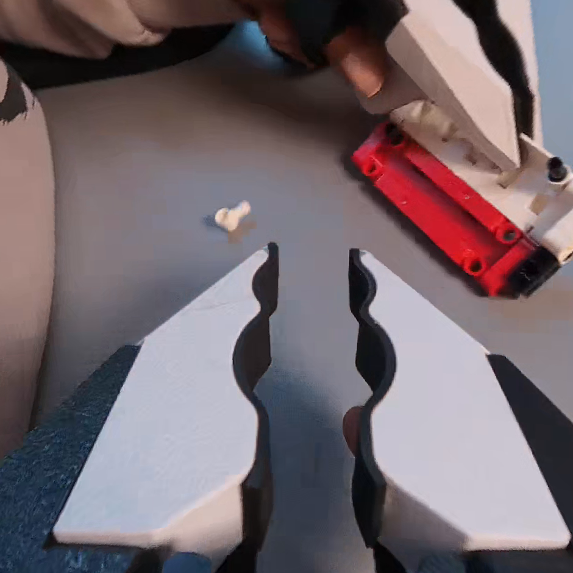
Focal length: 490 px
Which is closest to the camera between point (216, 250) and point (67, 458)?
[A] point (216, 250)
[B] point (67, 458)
B
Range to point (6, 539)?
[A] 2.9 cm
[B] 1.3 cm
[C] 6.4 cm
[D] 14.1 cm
C
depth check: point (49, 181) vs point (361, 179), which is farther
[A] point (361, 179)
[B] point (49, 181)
B
